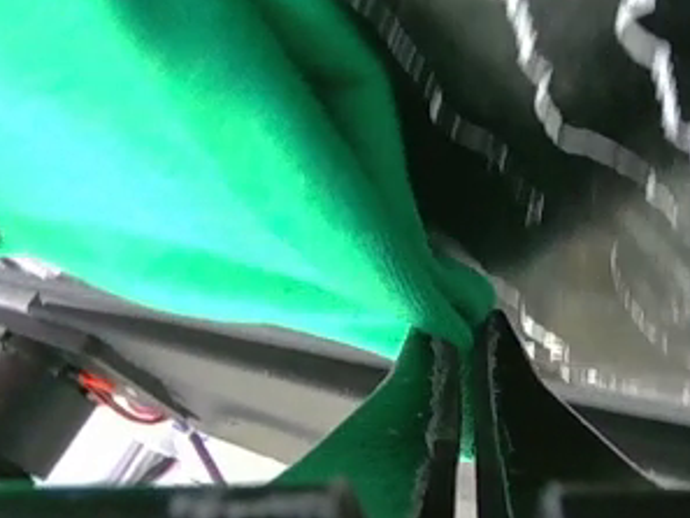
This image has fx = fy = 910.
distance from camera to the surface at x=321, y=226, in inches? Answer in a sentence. The surface at x=321, y=226 lies at roughly 4.9 in from the camera.
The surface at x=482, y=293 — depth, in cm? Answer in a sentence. The distance from the camera to the surface at x=482, y=293 is 14.4 cm.
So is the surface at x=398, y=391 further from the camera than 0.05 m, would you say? yes
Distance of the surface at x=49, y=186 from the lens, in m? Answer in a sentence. Seen from the camera, the surface at x=49, y=186 lies at a depth of 0.213 m.
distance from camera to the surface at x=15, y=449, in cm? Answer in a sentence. The surface at x=15, y=449 is at a depth of 51.3 cm.
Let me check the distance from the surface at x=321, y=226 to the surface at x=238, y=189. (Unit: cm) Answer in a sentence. Going straight from the surface at x=321, y=226 to the surface at x=238, y=189 covers 1.4 cm.
